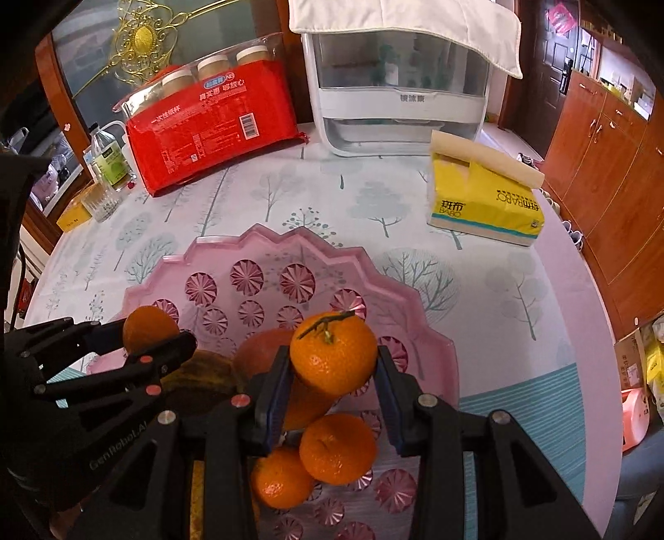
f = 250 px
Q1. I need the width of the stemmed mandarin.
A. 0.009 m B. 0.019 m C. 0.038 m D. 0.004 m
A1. C. 0.038 m

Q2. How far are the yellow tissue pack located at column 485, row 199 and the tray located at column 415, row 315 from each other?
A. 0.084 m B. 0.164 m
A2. B. 0.164 m

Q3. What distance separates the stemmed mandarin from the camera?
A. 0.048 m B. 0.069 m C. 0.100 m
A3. C. 0.100 m

